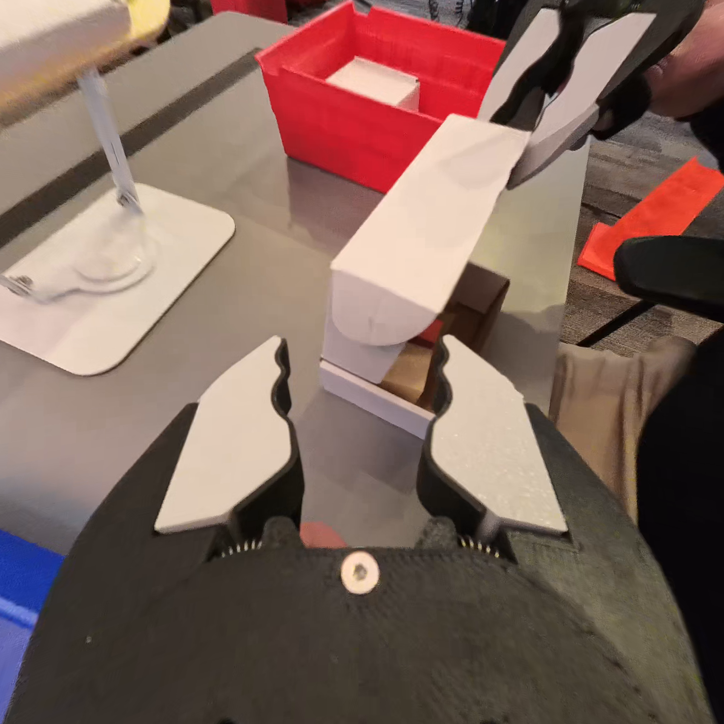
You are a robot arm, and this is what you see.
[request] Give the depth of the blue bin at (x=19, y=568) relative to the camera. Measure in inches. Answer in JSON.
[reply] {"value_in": 6.2}
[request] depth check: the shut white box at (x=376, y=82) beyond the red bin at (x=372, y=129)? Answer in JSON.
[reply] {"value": true}
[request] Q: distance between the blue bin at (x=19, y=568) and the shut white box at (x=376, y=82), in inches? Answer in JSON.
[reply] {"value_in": 22.9}
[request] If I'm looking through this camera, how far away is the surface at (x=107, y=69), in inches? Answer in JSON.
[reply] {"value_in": 72.7}
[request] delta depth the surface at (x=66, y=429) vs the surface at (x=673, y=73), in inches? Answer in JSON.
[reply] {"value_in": 2.1}
